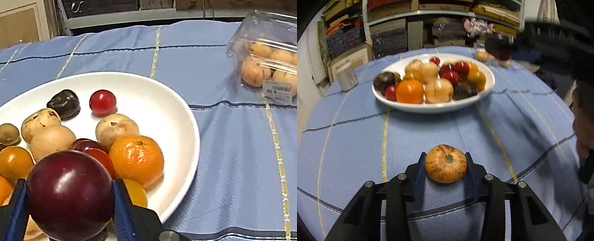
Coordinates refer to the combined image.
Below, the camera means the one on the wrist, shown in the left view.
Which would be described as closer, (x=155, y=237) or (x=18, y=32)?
(x=155, y=237)

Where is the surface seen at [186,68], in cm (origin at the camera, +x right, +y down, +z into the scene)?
(5.8, -7.5, 39.6)

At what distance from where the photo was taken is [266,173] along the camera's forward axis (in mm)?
242

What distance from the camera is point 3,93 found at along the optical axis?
411 millimetres

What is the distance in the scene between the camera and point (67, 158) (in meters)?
0.105

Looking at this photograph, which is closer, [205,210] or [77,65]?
[205,210]

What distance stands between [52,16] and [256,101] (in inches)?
44.74

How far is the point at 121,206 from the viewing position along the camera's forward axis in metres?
0.099

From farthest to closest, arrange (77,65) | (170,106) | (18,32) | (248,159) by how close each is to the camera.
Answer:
(18,32)
(77,65)
(170,106)
(248,159)

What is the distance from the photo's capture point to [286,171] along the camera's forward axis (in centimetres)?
23.9

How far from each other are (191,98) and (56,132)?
0.176 m

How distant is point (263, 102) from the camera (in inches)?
12.61

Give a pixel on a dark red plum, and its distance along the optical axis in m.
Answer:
(70, 194), 0.095 m

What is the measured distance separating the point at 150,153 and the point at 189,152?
3.8cm

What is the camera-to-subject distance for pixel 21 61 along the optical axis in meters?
0.494

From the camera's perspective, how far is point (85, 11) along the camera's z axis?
1262 mm

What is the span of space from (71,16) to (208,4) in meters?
0.688

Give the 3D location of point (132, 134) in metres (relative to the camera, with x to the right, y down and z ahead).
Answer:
(-0.015, 0.013, 0.255)
